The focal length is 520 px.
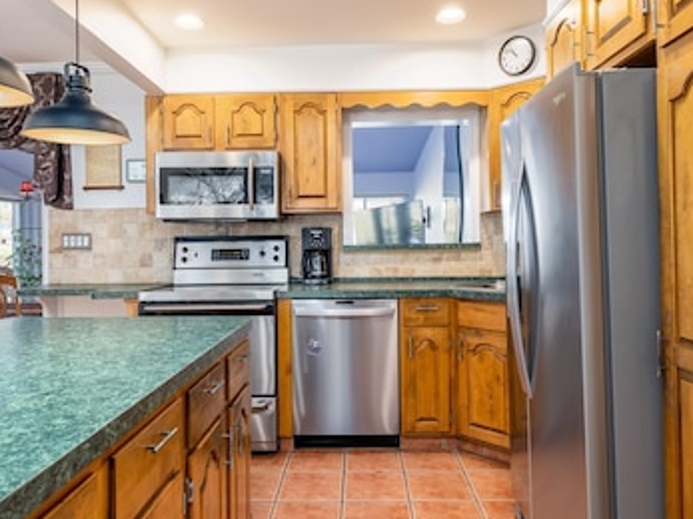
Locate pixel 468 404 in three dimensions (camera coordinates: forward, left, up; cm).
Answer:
(288, -67, -79)

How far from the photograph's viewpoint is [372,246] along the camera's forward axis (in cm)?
354

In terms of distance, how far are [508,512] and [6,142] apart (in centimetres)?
377

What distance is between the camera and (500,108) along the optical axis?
10.5 feet

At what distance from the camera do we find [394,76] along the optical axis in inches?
131

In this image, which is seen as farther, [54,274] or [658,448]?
[54,274]

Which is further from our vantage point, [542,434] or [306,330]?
[306,330]

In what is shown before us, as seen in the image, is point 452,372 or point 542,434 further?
point 452,372

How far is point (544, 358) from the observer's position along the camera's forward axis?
1.70 m

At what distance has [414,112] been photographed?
346 centimetres

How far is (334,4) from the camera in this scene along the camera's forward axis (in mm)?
2748

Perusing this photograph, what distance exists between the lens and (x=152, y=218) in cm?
359

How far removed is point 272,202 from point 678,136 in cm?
225

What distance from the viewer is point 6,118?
3381mm

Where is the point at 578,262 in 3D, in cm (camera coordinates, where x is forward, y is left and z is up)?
(143, -64, -1)

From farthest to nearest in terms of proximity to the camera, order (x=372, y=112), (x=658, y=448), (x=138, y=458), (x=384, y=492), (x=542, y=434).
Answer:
1. (x=372, y=112)
2. (x=384, y=492)
3. (x=542, y=434)
4. (x=658, y=448)
5. (x=138, y=458)

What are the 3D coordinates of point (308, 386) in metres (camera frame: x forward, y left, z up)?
(2.97, 0.21, -0.72)

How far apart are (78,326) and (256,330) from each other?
1.23 m

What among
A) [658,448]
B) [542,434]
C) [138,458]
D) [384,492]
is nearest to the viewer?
[138,458]

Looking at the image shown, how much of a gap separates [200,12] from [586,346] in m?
2.57

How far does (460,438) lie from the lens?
294cm

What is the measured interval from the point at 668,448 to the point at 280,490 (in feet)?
5.67

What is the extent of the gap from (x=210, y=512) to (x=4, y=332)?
3.01 feet
